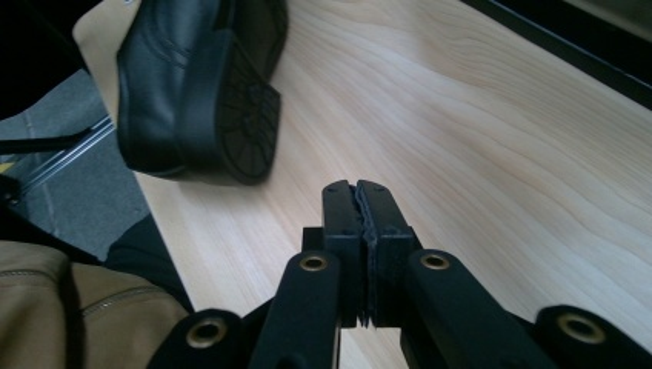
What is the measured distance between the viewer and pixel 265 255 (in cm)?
23.8

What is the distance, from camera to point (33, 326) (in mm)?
207

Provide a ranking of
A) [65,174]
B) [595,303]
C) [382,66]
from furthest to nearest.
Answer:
[65,174] → [382,66] → [595,303]

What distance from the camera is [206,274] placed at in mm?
246

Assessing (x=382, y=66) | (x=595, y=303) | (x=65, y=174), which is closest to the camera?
(x=595, y=303)

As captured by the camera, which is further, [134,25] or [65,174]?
[65,174]

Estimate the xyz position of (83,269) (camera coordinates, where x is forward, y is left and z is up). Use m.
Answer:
(0.296, 0.216, -0.077)

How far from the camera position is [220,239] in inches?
9.97

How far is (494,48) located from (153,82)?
0.24 m

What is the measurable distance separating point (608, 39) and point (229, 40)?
0.25 metres

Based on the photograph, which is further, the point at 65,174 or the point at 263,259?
the point at 65,174

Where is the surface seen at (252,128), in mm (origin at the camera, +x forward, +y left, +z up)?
(239, 52, 40)

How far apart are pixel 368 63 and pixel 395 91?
3.8 cm

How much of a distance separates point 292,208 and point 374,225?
0.17 metres

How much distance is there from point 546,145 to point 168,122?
0.792 ft

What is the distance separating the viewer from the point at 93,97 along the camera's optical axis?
4.506ft

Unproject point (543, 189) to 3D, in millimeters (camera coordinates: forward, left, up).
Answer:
(202, -132, -3)

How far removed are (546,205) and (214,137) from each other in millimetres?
203

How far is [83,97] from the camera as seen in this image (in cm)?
139.2

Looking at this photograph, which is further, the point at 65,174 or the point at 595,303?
the point at 65,174

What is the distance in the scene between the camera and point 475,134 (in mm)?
226

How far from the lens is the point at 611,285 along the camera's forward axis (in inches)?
6.91

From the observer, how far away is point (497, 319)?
54mm
